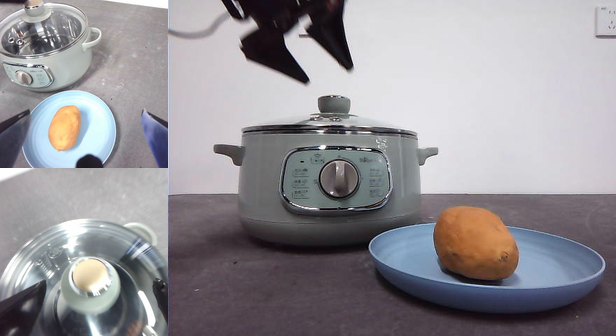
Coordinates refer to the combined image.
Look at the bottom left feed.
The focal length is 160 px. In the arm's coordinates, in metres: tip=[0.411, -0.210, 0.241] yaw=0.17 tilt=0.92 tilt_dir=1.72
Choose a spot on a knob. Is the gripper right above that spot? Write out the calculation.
Knob: at (90, 282)
Where the gripper would land: (99, 300)
Gap right in the picture ≈ -0.011 m
Gap up in the picture ≈ 0.015 m
Picture right, in the arm's axes = (cos(yaw), sin(yaw)) = (cos(0.17), sin(0.17)) = (0.986, 0.169)
Picture up, in the arm's axes = (-sin(yaw), cos(yaw)) = (-0.169, 0.986)
Move = gap right · picture right + gap up · picture up = -0.011 · (0.986, 0.169) + 0.015 · (-0.169, 0.986) = (-0.013, 0.013) m
Target = tip + move = (0.411, -0.210) + (-0.013, 0.013) = (0.398, -0.197) m
Distance to move = √((-0.013)² + 0.013²) = 0.018 m
Lined up (within 0.02 m)? 0.018 < 0.02, so yes
